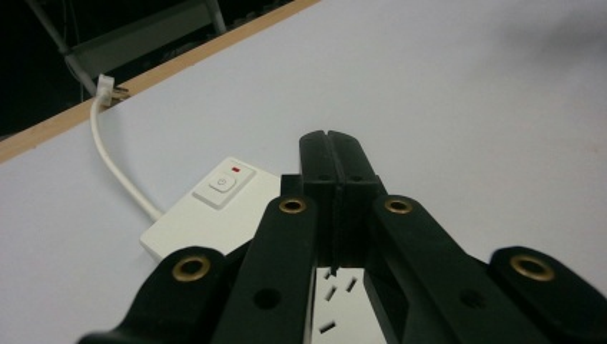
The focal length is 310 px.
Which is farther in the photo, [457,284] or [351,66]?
[351,66]

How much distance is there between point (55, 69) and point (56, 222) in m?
1.739

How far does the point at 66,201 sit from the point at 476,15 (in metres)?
0.514

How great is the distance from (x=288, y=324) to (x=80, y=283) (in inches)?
8.71

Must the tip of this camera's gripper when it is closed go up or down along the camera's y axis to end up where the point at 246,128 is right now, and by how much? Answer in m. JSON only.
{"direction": "up", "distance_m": 0.045}

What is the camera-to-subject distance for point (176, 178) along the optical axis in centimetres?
26.5

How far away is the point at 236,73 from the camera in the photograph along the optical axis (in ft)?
1.270

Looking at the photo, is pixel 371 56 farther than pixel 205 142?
Yes

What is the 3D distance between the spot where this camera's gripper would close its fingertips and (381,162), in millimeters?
141

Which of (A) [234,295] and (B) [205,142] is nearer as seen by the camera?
(A) [234,295]

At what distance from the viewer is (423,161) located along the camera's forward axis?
0.238m

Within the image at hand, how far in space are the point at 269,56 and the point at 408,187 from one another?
276 millimetres

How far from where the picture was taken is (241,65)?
40.3 cm

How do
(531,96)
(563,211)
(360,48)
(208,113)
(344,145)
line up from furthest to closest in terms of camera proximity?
(360,48)
(208,113)
(531,96)
(563,211)
(344,145)

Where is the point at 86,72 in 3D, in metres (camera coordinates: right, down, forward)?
(-1.035, -0.477, 1.470)

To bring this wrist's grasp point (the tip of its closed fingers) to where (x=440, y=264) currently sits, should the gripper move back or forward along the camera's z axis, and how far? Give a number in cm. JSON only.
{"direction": "back", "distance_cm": 5.3}

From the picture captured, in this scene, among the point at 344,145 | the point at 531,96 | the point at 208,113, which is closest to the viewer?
the point at 344,145

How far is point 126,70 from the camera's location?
1.657 m

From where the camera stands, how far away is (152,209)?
0.229 meters

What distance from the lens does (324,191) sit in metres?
0.087

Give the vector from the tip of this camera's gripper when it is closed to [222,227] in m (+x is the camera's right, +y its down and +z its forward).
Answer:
(-0.060, 0.032, 0.080)

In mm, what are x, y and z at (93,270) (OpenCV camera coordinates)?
(-144, 67, 211)

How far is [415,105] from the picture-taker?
289mm

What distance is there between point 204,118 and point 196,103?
3.4 cm

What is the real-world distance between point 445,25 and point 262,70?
247mm

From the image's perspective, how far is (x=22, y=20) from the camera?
1.427 metres

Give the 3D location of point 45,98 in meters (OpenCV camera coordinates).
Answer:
(-1.312, -0.376, 1.564)
